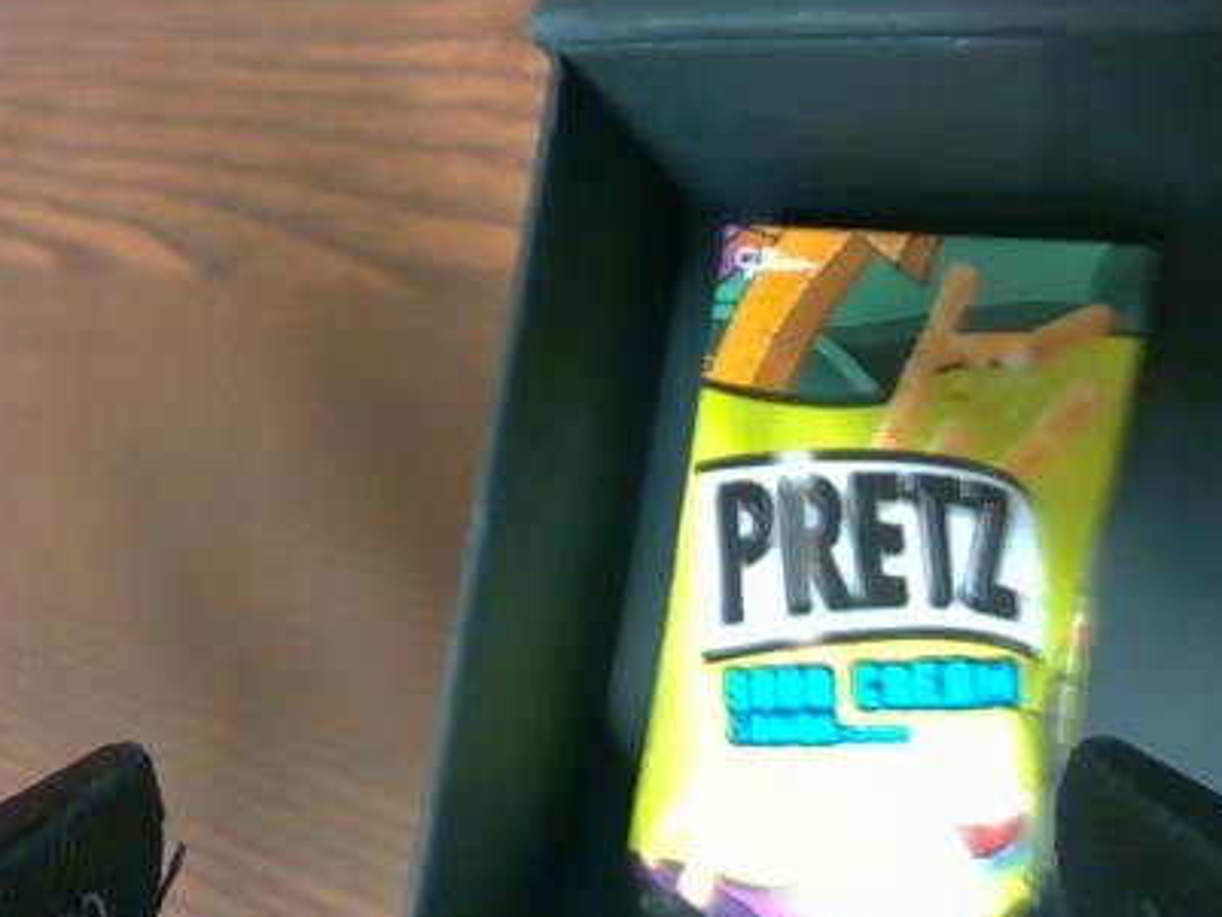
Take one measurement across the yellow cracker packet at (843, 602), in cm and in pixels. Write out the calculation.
Real size ≈ 7.4 cm
Endpoints: (675, 575), (1087, 643)
Apparent size = √((1087 − 675)² + (643 − 575)²) = 418 px
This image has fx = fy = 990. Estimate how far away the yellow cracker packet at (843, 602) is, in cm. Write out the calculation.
Depth = focal length × real size / apparent size = 990 × 7.4 / 418 = 17.5 cm
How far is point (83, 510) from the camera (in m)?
0.304
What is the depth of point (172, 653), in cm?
28.5
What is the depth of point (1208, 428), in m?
0.191
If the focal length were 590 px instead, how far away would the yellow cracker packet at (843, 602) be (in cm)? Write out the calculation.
Depth = focal length × real size / apparent size = 590 × 7.4 / 418 = 10.4 cm
